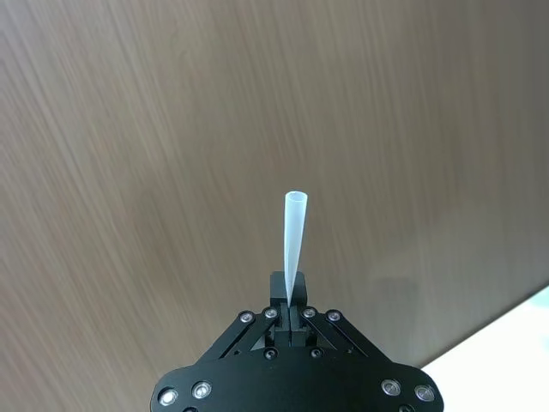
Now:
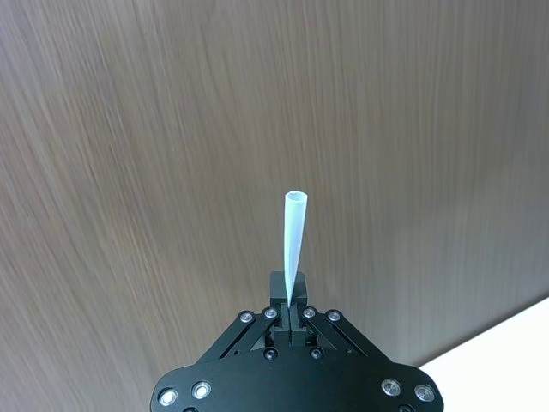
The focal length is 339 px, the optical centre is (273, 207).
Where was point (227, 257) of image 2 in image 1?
[233, 303]
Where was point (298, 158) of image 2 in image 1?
[275, 225]
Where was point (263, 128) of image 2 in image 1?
[247, 209]
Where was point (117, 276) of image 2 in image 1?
[157, 326]
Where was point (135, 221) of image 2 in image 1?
[166, 286]
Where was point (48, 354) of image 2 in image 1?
[115, 386]
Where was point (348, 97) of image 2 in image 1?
[306, 177]
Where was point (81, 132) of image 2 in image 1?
[127, 234]
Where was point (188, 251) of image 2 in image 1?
[204, 302]
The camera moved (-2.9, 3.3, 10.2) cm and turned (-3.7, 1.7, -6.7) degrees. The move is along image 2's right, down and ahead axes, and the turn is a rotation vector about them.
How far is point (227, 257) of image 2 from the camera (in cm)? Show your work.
In image 1: (233, 303)
Lens distortion: small
Corrected for the turn = (233, 303) rotated by (3.7, -1.7, 6.7) degrees = (214, 274)
Disparity in y = 274 - 257 = 17 px
Pixels from centre = 274 - 207 = 67 px
Depth = (focal length · move down - pixels from centre · move ahead) / disparity = (339 · 3.3 - 67 · 10.2) / 17 = (1118.7 - 683.4) / 17 = 435.3 / 17 = 25.6 cm
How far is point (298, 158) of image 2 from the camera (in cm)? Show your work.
In image 1: (275, 225)
Lens distortion: small
Corrected for the turn = (275, 225) rotated by (3.7, -1.7, 6.7) degrees = (264, 203)
Disparity in y = 203 - 158 = 45 px
Pixels from centre = 203 - 207 = -4 px
Depth = (focal length · move down - pixels from centre · move ahead) / disparity = (339 · 3.3 - (-4) · 10.2) / 45 = (1118.7 - (-40.8)) / 45 = 1159.5 / 45 = 25.8 cm
